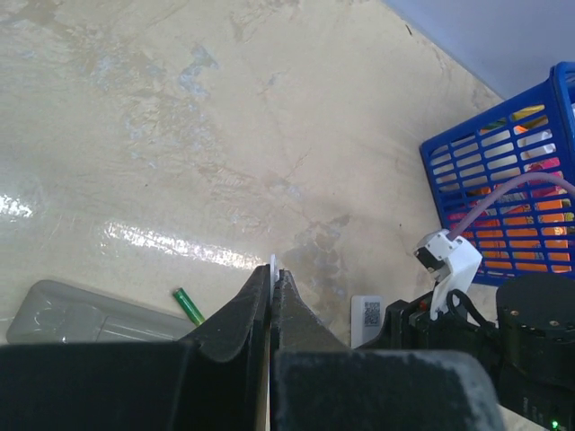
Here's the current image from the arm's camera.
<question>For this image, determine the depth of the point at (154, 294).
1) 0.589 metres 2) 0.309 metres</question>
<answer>2) 0.309 metres</answer>
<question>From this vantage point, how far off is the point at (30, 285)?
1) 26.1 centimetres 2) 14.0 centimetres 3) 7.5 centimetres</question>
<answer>1) 26.1 centimetres</answer>
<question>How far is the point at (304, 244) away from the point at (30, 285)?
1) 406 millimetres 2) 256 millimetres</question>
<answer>2) 256 millimetres</answer>
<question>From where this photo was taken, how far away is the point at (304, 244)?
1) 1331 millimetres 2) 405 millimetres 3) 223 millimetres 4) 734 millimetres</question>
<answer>2) 405 millimetres</answer>
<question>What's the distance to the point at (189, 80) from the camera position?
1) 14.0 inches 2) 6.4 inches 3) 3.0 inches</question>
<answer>1) 14.0 inches</answer>
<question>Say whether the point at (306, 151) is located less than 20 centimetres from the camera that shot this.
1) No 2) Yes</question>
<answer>1) No</answer>
